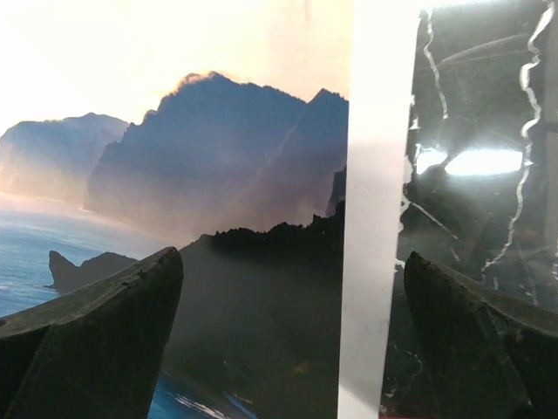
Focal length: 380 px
1. is the surface at [180, 19] behind the surface at [85, 138] depth-wise
(Y/N)
N
2. Camera distance of the surface at [168, 319]?
0.138 m
3. What is the distance between the surface at [551, 229] and the surface at [85, 138], measured point to point?
0.232 m
4. From the camera, how far is the surface at [551, 229]?
0.174 m
5. Camera-to-surface at [380, 183] range?
0.178 m
6. I'd like the distance from the camera to the surface at [424, 158].
0.170 m
7. How much distance separates the camera from the surface at [555, 153]?
0.160 m
